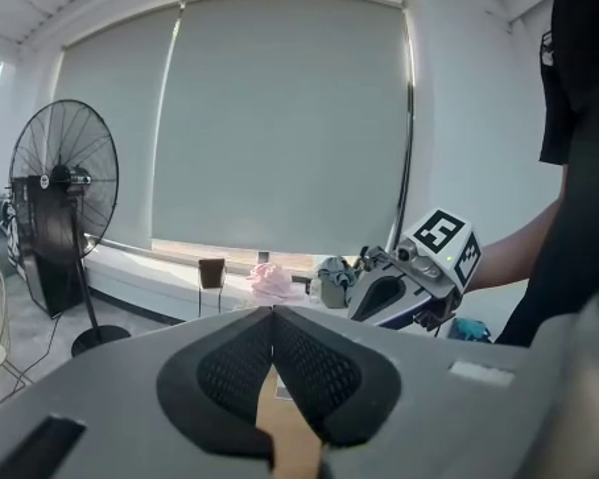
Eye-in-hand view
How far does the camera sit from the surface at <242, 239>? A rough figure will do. 4 ft
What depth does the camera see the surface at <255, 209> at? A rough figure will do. 4 ft
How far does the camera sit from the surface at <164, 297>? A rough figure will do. 4 ft
